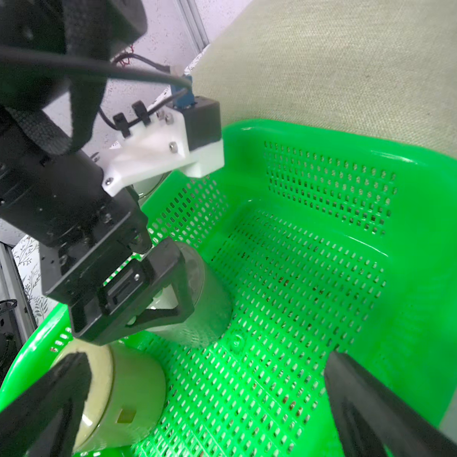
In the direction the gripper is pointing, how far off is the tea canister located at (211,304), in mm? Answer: 120 mm.
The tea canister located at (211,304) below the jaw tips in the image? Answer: No.
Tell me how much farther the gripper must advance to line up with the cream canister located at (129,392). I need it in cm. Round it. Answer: 7 cm.
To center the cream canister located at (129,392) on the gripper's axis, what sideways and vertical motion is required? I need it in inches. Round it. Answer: 3 in to the left; 5 in down.
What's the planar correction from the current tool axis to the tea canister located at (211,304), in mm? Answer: 3 mm to the right; 83 mm down.
